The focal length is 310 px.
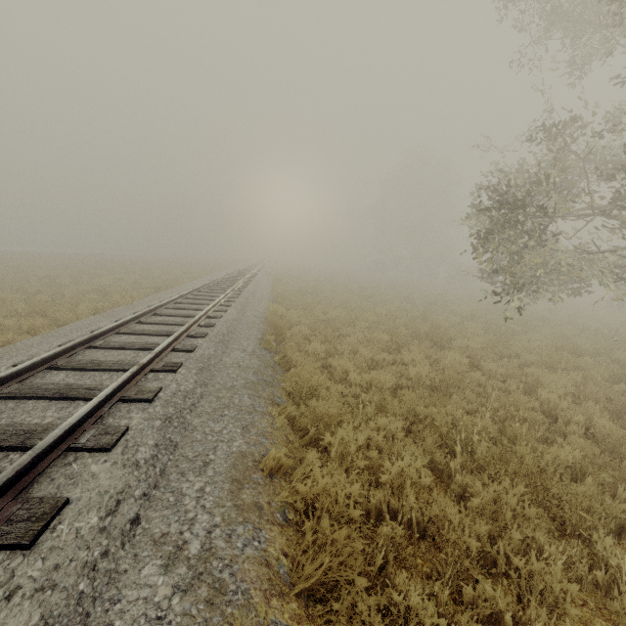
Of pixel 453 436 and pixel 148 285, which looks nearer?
pixel 453 436

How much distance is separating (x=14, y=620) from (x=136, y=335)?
6089 mm

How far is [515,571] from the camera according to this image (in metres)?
2.98

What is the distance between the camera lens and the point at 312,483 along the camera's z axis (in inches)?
132

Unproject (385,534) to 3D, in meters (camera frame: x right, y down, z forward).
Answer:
(0.67, 2.05, 2.89)

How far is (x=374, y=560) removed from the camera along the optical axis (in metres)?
2.79

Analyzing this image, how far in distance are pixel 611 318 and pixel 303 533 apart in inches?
981

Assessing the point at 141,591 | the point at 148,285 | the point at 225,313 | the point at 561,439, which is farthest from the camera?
the point at 148,285

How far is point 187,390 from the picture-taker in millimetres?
4844

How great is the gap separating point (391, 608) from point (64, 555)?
2.45 meters

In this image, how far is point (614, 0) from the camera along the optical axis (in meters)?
6.84

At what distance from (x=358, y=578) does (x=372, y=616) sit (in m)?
0.24

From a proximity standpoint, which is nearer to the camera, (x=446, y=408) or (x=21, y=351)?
(x=446, y=408)

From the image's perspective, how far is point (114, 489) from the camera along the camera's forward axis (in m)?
2.79

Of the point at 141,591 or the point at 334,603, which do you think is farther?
the point at 334,603

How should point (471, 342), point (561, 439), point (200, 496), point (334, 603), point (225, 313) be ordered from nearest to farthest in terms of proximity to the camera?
point (334, 603)
point (200, 496)
point (561, 439)
point (471, 342)
point (225, 313)

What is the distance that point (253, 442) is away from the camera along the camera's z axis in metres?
3.95

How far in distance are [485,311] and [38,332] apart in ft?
61.4

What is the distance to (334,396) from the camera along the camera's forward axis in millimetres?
5551

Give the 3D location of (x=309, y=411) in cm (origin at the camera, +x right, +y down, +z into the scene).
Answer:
(-5, 155, 493)
